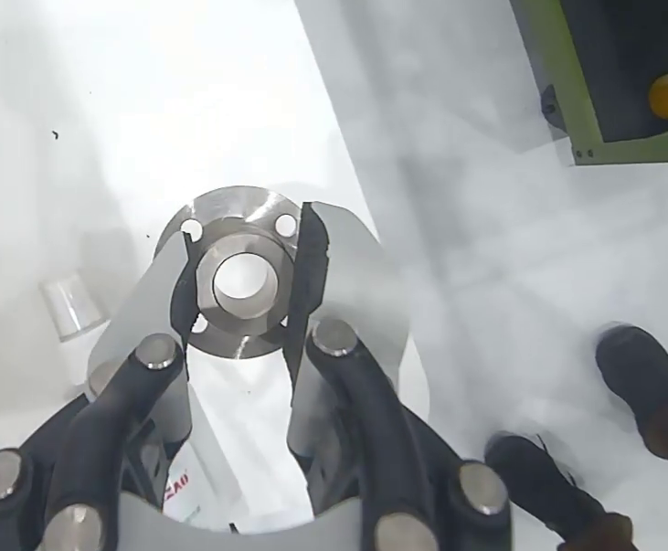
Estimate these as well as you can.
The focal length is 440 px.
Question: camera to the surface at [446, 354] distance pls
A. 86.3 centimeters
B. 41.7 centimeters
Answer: A

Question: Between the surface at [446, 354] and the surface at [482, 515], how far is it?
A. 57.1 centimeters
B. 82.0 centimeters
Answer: B

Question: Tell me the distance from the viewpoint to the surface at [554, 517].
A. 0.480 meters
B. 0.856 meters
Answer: B

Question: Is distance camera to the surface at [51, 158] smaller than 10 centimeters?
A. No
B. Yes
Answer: A

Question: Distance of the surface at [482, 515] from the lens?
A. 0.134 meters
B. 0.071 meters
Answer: B

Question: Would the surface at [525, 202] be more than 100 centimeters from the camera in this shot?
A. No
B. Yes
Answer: A

